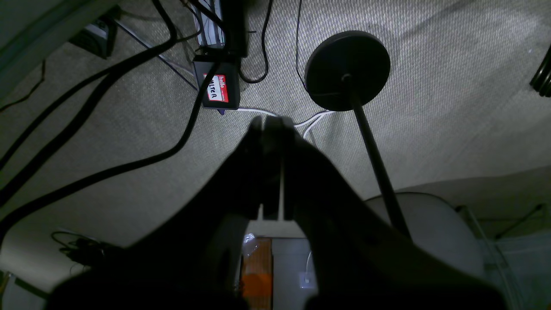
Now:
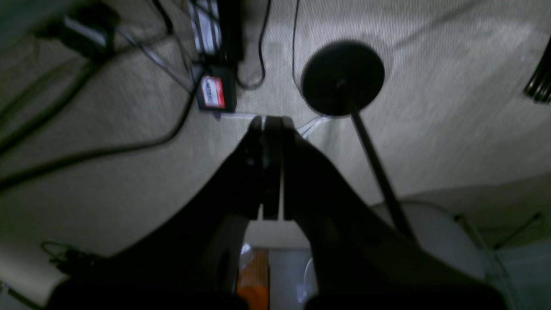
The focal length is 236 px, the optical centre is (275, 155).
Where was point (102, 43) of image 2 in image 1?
[104, 36]
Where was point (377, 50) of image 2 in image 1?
[383, 41]
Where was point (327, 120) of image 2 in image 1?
[331, 113]
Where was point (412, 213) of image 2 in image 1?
[414, 204]
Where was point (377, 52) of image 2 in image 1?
[383, 43]
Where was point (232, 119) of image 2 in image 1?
[236, 113]
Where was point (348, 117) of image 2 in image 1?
[351, 112]
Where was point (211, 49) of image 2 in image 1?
[213, 42]
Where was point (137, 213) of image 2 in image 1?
[143, 204]
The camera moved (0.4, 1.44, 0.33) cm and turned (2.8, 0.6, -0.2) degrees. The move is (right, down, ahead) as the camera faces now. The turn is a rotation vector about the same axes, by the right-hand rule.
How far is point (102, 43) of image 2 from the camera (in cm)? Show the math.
In image 1: (104, 36)
Lens distortion: small
Corrected for the turn = (104, 36) rotated by (-2.8, -0.6, 0.2) degrees = (105, 49)
Parallax in y = 49 - 43 = 6 px, too small to triangulate
Depth ≈ 57.9 cm
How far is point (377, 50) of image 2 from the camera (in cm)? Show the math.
In image 1: (383, 41)
Lens distortion: small
Corrected for the turn = (383, 41) rotated by (-2.8, -0.6, 0.2) degrees = (378, 56)
Parallax in y = 56 - 50 = 6 px, too small to triangulate
Depth ≈ 59.2 cm
